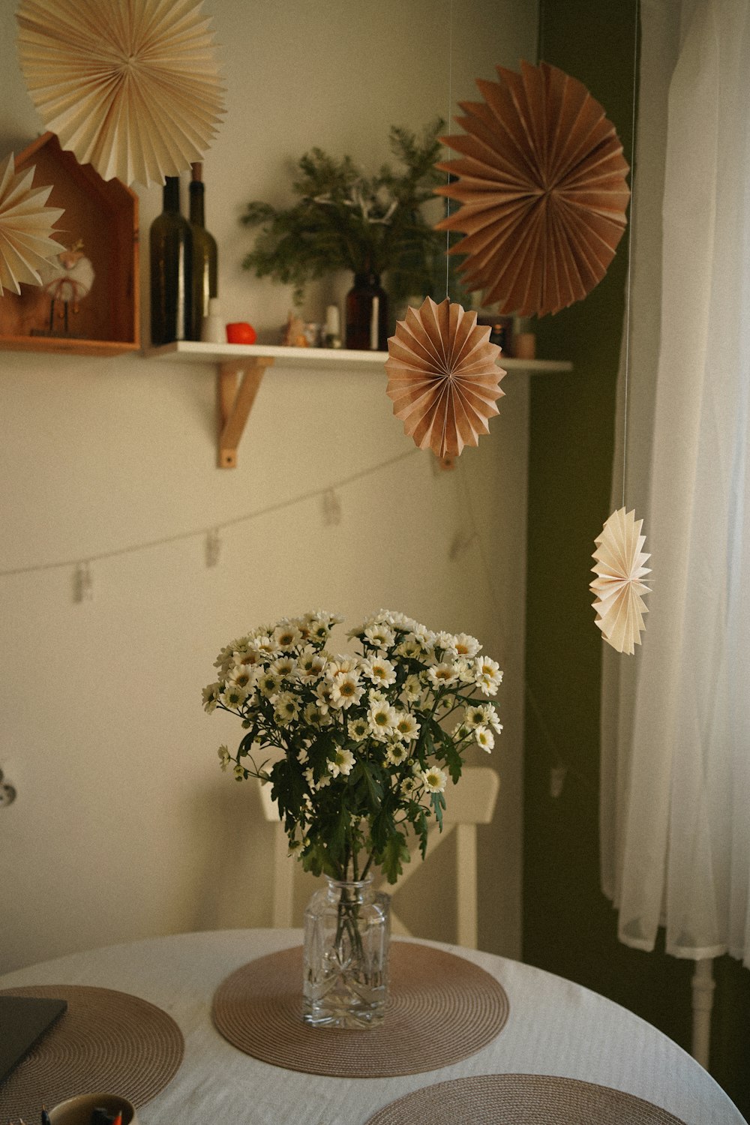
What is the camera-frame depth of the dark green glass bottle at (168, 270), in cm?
223.4
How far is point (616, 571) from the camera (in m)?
1.494
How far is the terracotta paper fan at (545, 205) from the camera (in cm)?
141.3
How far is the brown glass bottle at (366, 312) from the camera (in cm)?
243.8
